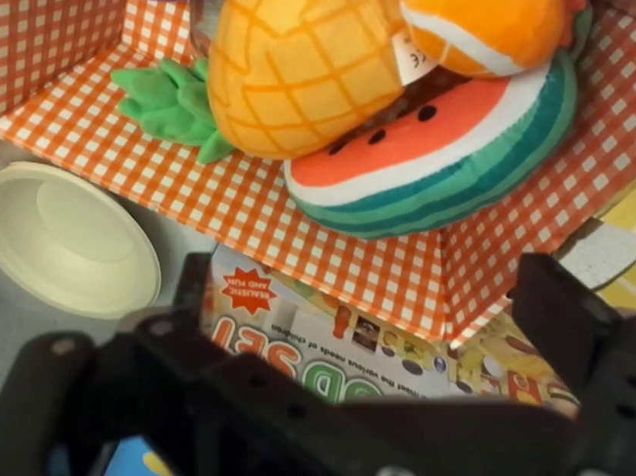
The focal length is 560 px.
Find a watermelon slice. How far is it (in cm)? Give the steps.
Pixel: (398, 181)
Endpoints: (310, 218), (576, 102)
Apparent size = √((576 - 310)² + (218 - 102)²) = 290 px
Real size ≈ 11.5 cm
Distance = focal length · real size / apparent size = 560 · 11.5 / 290 = 22.2 cm
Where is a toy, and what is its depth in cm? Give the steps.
Pixel: (304, 78)
Endpoints: (211, 45), (393, 50)
Apparent size = √((393 - 211)² + (50 - 45)²) = 182 px
Real size ≈ 7.1 cm
Distance = focal length · real size / apparent size = 560 · 7.1 / 182 = 21.8 cm
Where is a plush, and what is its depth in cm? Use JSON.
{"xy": [490, 8], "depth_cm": 16.9}
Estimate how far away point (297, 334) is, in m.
0.271
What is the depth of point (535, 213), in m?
0.241
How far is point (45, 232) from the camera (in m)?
0.469
